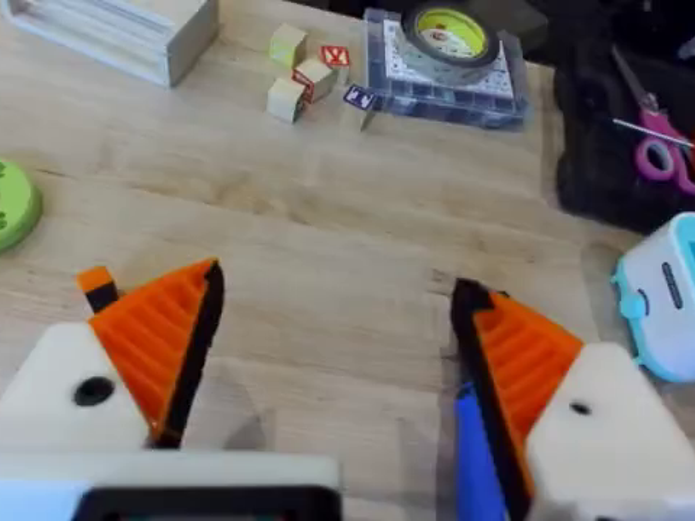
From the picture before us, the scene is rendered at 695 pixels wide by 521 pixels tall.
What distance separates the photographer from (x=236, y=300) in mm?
443

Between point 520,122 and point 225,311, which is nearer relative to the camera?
point 225,311

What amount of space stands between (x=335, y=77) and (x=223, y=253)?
0.790 ft

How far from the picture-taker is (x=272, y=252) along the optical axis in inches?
18.58

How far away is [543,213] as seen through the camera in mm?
566

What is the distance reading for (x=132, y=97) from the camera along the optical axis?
1.705ft

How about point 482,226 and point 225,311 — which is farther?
point 482,226

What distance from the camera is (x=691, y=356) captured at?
443mm

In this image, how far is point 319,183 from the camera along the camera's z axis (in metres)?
0.520

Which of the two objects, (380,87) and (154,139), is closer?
(154,139)

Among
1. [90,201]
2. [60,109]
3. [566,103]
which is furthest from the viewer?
[566,103]

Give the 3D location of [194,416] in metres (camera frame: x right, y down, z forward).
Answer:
(-0.114, 0.116, 0.393)

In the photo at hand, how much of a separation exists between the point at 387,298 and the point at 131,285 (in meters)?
0.218

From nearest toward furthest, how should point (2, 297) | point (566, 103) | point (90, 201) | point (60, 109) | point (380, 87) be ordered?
point (2, 297) → point (90, 201) → point (60, 109) → point (380, 87) → point (566, 103)

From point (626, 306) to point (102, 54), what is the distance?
22.32 inches

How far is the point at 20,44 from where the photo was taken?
52.1 centimetres

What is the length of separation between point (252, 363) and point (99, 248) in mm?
163

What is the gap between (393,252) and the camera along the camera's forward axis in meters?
0.500

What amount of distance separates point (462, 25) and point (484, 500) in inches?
19.28

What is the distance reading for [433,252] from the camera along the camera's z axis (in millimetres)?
511

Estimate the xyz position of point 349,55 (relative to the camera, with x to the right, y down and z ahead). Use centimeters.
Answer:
(0.2, -24.0, 61.6)

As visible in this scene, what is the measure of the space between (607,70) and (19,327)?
64.4cm

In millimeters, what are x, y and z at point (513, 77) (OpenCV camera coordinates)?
(189, -210, 608)
